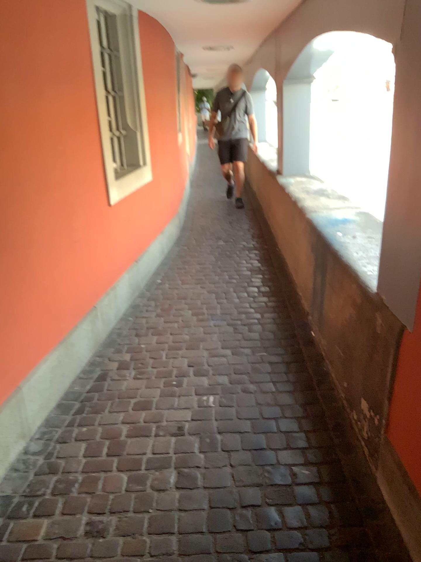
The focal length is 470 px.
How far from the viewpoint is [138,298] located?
11.3 ft

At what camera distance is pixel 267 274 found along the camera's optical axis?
3799 millimetres

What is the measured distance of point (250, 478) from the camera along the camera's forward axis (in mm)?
1776

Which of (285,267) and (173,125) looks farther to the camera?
(173,125)

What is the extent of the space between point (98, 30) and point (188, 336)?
2.13 metres

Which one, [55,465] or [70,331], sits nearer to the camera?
[55,465]

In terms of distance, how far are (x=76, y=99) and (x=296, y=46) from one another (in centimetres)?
171

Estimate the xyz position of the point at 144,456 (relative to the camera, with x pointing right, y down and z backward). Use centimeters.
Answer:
(-27, 72, -192)

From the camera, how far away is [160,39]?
4.09 m

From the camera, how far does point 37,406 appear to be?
2111 mm

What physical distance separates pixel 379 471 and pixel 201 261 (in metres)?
2.71

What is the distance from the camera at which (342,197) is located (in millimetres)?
3432

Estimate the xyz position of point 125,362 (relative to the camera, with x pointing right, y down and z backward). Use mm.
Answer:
(-483, 463, -2621)

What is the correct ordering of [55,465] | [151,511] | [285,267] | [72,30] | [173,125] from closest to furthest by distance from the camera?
[151,511], [55,465], [72,30], [285,267], [173,125]

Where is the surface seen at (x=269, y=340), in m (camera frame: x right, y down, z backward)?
(0.35, 0.36, -2.78)

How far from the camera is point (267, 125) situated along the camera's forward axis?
4.77 metres

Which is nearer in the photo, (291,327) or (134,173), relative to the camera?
(291,327)

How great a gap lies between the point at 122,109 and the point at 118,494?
263 centimetres

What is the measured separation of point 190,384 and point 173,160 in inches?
115

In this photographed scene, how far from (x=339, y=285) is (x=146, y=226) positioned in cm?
209

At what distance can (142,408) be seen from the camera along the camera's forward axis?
222 centimetres

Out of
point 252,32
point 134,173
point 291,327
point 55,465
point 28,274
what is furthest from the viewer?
point 252,32

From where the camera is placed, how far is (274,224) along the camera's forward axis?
4.35 m
